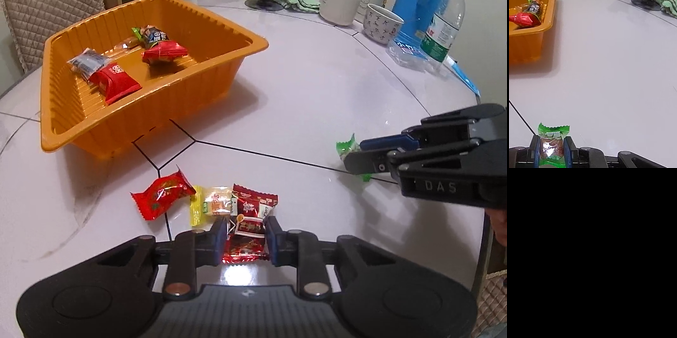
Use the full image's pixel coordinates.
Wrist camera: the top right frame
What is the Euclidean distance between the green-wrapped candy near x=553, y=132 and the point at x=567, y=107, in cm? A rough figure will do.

About 7 centimeters apart.

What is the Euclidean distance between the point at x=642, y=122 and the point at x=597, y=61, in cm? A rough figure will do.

About 11 centimeters apart.

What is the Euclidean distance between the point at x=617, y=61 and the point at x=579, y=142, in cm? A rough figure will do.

About 14 centimeters apart.

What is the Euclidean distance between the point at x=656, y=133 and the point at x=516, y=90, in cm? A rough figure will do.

About 19 centimeters apart.

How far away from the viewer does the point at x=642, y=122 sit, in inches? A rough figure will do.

Depth: 8 inches.

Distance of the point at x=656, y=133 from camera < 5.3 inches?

no

